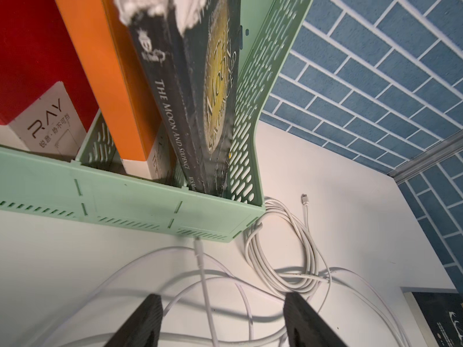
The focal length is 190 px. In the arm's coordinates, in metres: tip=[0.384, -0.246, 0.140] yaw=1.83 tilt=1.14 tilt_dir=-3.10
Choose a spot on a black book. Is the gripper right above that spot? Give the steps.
Black book: pixel (184, 34)
Going straight down, the gripper lands at: (167, 315)
Offset right in the image ≈ -0.047 m, ignoring height (the point only appears right of the landing spot because of the viewpoint)
Offset up in the image ≈ 0.070 m
Image right, in the arm's axes = (cos(yaw), sin(yaw)) = (cos(1.83), sin(1.83)) = (-0.256, 0.967)
Image up, in the arm's axes = (-sin(yaw), cos(yaw)) = (-0.967, -0.256)
Move = offset right × image right + offset up × image up = -0.047 × (-0.256, 0.967) + 0.070 × (-0.967, -0.256) = (-0.056, -0.063) m
Target = tip + move = (0.384, -0.246) + (-0.056, -0.063) = (0.328, -0.309) m
Length of the move = √((-0.056)² + (-0.063)²) = 0.084 m
Lined up (within 0.02 m)? 0.084 ≥ 0.02, so no
